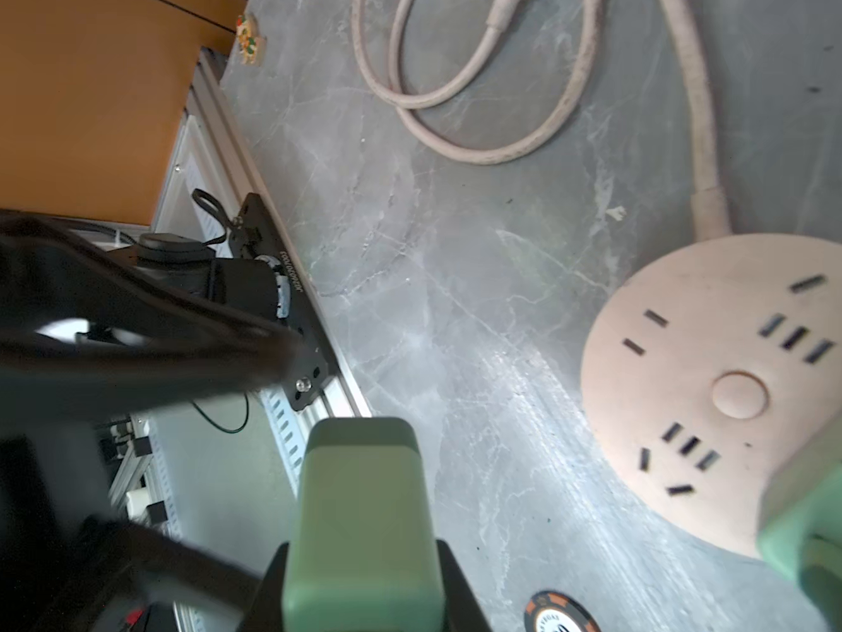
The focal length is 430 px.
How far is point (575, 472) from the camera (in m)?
0.21
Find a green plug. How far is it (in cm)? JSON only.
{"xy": [364, 512], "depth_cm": 7.8}
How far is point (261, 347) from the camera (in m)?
0.08
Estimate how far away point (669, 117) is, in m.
0.18
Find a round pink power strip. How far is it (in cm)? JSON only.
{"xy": [725, 399], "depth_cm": 14.4}
